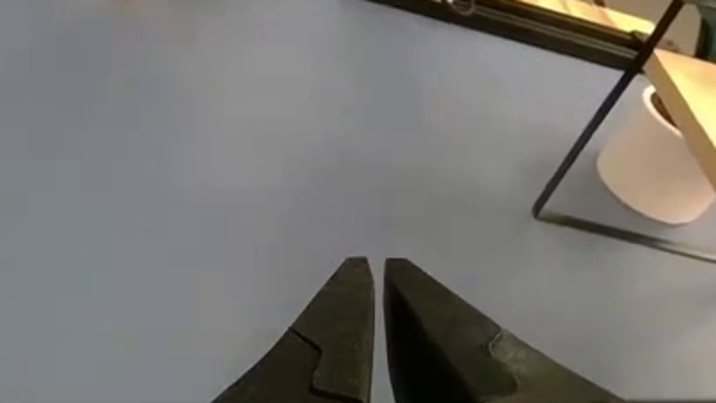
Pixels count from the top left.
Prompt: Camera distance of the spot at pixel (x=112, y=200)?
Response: 34.4 centimeters.

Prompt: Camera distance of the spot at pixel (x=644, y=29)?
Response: 76.3 centimeters.

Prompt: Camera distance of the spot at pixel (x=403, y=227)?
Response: 39.7 centimeters.

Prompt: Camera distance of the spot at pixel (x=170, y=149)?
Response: 38.9 centimeters.

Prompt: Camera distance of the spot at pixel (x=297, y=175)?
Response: 40.4 centimeters.

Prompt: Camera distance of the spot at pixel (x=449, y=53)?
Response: 59.8 centimeters.

